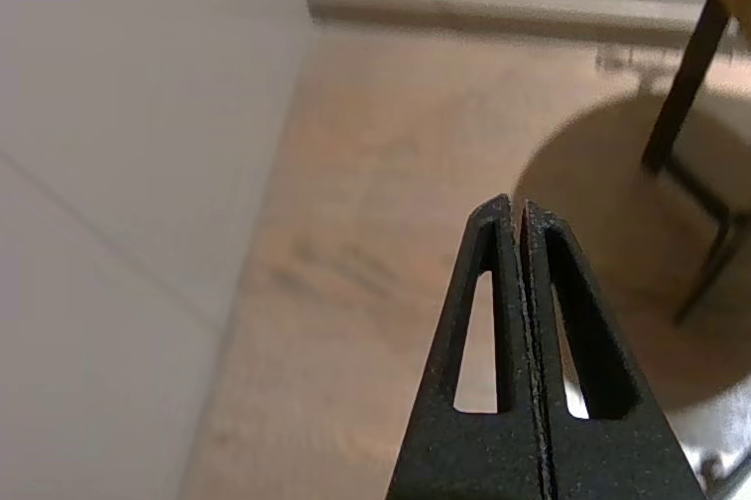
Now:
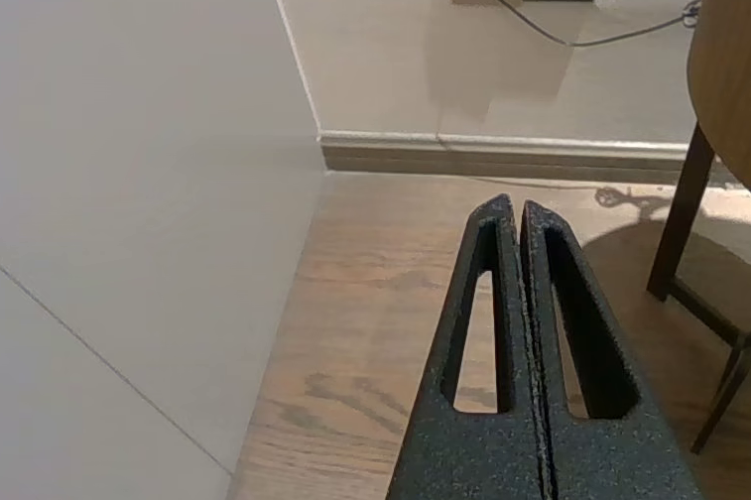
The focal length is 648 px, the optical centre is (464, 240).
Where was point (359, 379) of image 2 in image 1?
[347, 244]
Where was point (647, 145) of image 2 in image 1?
[655, 5]
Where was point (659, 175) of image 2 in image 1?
[665, 37]
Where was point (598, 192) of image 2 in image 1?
[599, 55]
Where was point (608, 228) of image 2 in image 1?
[606, 98]
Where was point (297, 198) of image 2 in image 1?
[280, 55]
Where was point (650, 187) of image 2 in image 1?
[653, 51]
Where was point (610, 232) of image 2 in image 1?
[607, 103]
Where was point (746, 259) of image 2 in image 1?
[744, 137]
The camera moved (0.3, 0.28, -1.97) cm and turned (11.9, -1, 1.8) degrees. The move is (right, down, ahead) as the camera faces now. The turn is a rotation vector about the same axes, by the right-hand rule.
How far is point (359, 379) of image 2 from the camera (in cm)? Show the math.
In image 1: (347, 244)
Lens distortion: small
Without the rotation = (347, 244) rotated by (-11.9, 1, -1.8) degrees = (358, 384)
Disparity in y = 384 - 379 = 5 px, too small to triangulate
Depth by eye ≈ 95.5 cm
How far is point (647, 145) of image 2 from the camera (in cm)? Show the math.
In image 1: (655, 5)
Lens distortion: small
Without the rotation = (655, 5) rotated by (-11.9, 1, -1.8) degrees = (652, 142)
Disparity in x = 652 - 647 = 5 px, too small to triangulate
Depth by eye ≈ 109.1 cm
